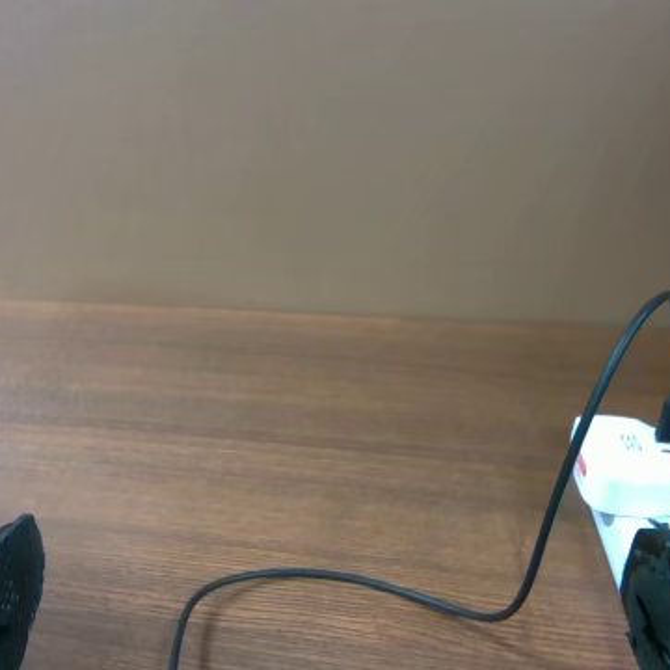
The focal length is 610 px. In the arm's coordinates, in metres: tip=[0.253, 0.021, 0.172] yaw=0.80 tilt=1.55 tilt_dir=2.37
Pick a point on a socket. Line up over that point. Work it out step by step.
Socket: at (648, 473)
Spot straight below the gripper: below the picture
Offset right in the picture: about 0.169 m
Offset up in the picture: about 0.189 m
Picture right, in the arm's axes = (cos(yaw), sin(yaw)) = (cos(0.80), sin(0.80)) = (0.697, 0.717)
Picture up, in the arm's axes = (-sin(yaw), cos(yaw)) = (-0.717, 0.697)
Move = offset right * picture right + offset up * picture up = 0.169 * (0.697, 0.717) + 0.189 * (-0.717, 0.697) = (-0.018, 0.253) m
Goal = tip + move = (0.253, 0.021) + (-0.018, 0.253) = (0.235, 0.274) m
Length of the move = sqrt((-0.018)^2 + 0.253^2) = 0.254 m
Lined up already (within 0.02 m)? 0.254 >= 0.02, so no
